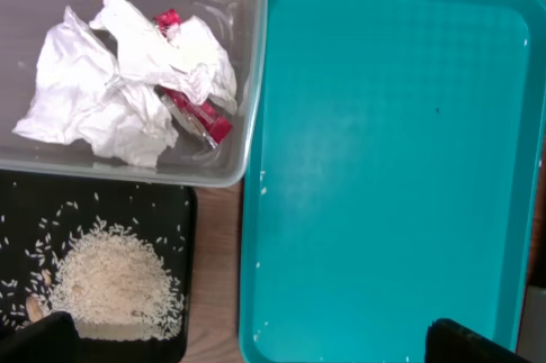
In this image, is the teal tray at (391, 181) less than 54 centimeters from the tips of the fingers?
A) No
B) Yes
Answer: B)
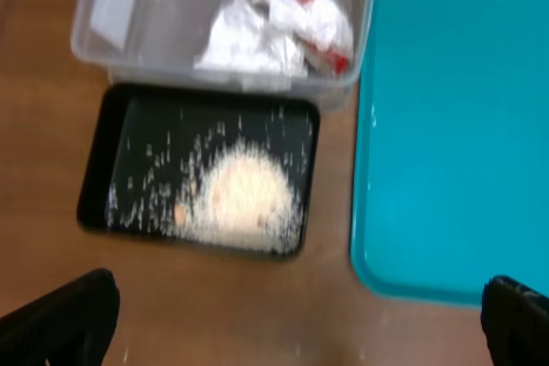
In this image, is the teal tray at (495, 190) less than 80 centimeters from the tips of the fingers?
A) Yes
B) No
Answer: A)
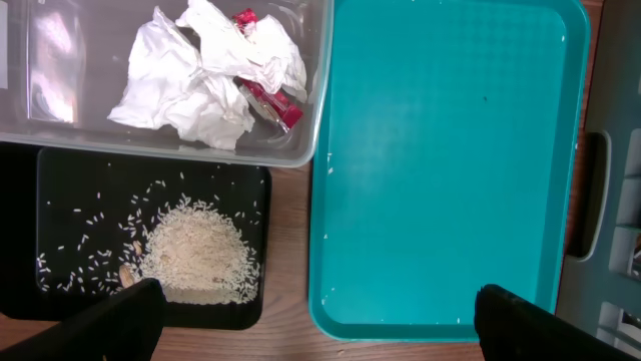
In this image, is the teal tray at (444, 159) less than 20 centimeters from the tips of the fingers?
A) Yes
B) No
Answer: B)
